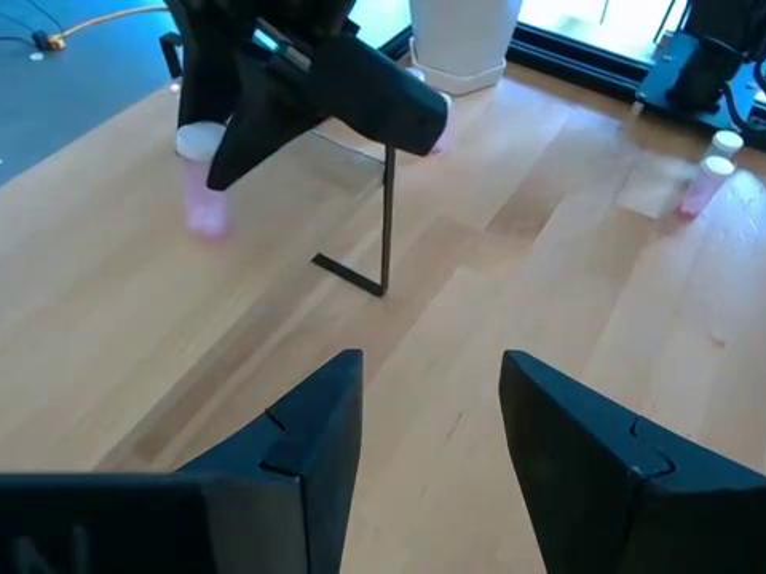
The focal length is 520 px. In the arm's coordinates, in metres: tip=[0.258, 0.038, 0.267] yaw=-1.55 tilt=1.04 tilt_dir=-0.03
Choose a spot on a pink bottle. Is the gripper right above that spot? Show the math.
Pink bottle: pixel (208, 214)
Where the gripper would land: below the image
Offset right in the image ~ -0.104 m
Offset up in the image ~ 0.171 m
Image right, in the arm's axes = (cos(yaw), sin(yaw)) = (cos(-1.55), sin(-1.55)) = (0.021, -1.000)
Image up, in the arm's axes = (-sin(yaw), cos(yaw)) = (1.000, 0.021)
Move = offset right * image right + offset up * image up = -0.104 * (0.021, -1.000) + 0.171 * (1.000, 0.021) = (0.169, 0.108) m
Goal = tip + move = (0.258, 0.038) + (0.169, 0.108) = (0.427, 0.146) m
Distance to move = sqrt(0.169**2 + 0.108**2) = 0.201 m
Lined up (within 0.02 m)? 0.201 >= 0.02, so no
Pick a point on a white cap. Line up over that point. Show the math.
White cap: pixel (197, 142)
Where the gripper would land: below the image
Offset right in the image ~ -0.101 m
Offset up in the image ~ 0.171 m
Image right, in the arm's axes = (cos(yaw), sin(yaw)) = (cos(-1.55), sin(-1.55)) = (0.021, -1.000)
Image up, in the arm's axes = (-sin(yaw), cos(yaw)) = (1.000, 0.021)
Move = offset right * image right + offset up * image up = -0.101 * (0.021, -1.000) + 0.171 * (1.000, 0.021) = (0.169, 0.105) m
Goal = tip + move = (0.258, 0.038) + (0.169, 0.105) = (0.427, 0.143) m
Distance to move = sqrt(0.169**2 + 0.105**2) = 0.199 m
Lined up to begin with (within 0.02 m)? 0.199 >= 0.02, so no
